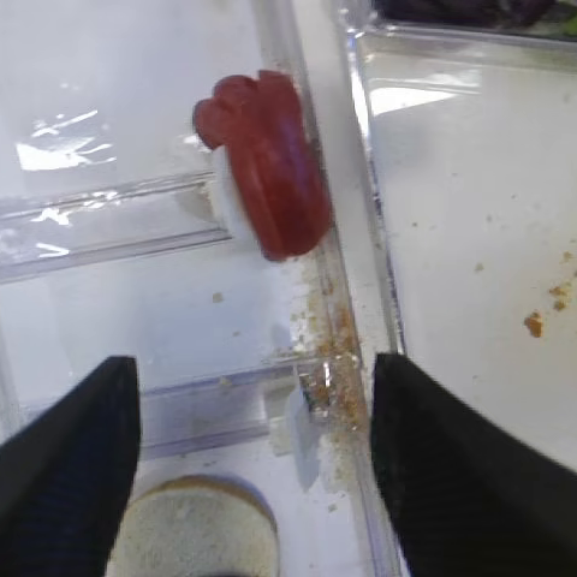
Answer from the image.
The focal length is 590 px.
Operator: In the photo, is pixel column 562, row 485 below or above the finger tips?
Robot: below
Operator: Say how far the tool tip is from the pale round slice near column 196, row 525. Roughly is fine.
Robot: about 19 cm
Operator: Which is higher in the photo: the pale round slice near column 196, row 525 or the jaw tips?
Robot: the jaw tips
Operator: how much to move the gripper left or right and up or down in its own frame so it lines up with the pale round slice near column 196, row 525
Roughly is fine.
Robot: 3 cm left, then 15 cm down
